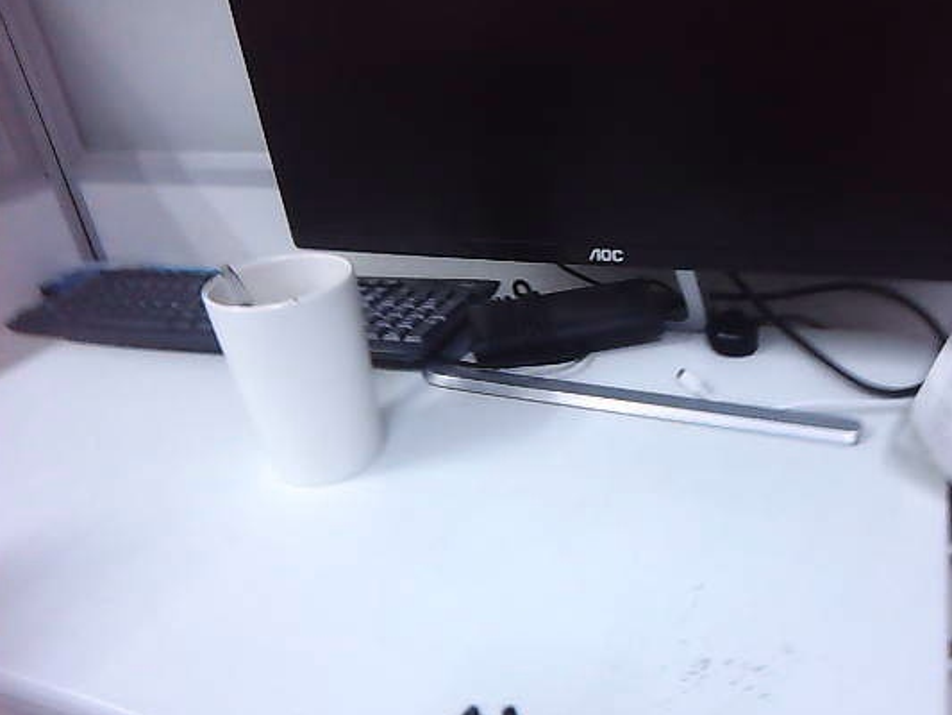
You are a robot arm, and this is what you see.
length estimate for the cup at <293, 345>:
14.3 cm.
